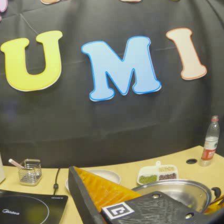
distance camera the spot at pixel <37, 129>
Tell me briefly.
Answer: About 77.6 cm.
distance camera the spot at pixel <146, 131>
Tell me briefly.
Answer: About 85.7 cm.
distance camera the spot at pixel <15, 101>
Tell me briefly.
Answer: About 73.7 cm.
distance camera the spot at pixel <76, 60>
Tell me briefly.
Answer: About 78.0 cm.
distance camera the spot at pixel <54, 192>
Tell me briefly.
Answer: About 54.3 cm.
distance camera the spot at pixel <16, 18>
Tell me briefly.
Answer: About 70.1 cm.
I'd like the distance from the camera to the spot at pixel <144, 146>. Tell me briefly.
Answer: 86.2 cm, roughly.
